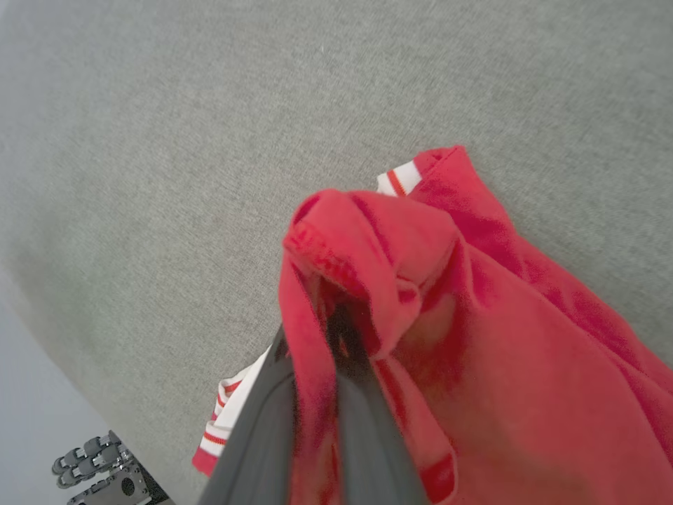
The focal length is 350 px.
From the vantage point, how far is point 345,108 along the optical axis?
181 mm

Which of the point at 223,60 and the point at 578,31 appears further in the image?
the point at 223,60

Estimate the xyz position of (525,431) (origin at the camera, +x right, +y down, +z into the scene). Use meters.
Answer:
(0.069, 0.065, 0.130)

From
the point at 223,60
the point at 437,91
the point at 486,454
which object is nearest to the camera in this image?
the point at 486,454

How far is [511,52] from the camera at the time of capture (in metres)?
0.17

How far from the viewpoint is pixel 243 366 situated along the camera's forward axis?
0.19 metres

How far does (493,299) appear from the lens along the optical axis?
0.435ft

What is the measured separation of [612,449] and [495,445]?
0.04 meters

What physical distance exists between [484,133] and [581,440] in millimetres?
128

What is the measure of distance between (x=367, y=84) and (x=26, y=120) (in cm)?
29.4

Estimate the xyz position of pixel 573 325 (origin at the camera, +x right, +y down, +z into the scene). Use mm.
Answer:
(84, 26, 128)

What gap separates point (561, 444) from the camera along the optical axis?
12.7 cm

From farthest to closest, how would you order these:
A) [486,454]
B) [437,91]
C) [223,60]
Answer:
[223,60] > [437,91] > [486,454]

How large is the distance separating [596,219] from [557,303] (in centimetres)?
4.2

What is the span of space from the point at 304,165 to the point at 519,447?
0.15 metres

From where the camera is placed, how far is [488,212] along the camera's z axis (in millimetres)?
144

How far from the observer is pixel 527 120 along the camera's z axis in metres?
0.16

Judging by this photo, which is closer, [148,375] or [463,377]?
[463,377]

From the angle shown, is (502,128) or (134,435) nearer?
(502,128)

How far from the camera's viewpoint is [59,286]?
0.810ft

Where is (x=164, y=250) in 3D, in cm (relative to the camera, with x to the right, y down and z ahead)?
(-10.6, -0.1, 20.7)

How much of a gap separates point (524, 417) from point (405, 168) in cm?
10.9

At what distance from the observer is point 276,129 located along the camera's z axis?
19.0cm
